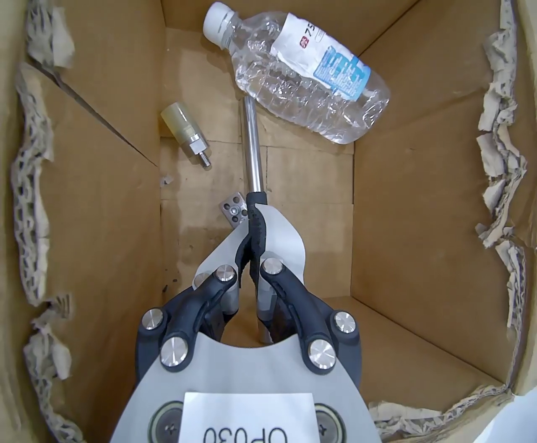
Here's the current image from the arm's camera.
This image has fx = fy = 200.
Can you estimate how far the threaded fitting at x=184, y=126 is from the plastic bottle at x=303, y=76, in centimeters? ~11.4 cm.
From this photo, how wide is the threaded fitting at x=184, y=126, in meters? ~0.023 m.
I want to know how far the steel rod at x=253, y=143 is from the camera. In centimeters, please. ~19.3 cm.
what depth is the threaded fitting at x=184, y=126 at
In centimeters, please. ~18.1 cm.
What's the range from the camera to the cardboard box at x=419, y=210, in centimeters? ~16.0 cm.
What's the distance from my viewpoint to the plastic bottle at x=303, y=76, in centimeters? ~17.0 cm.
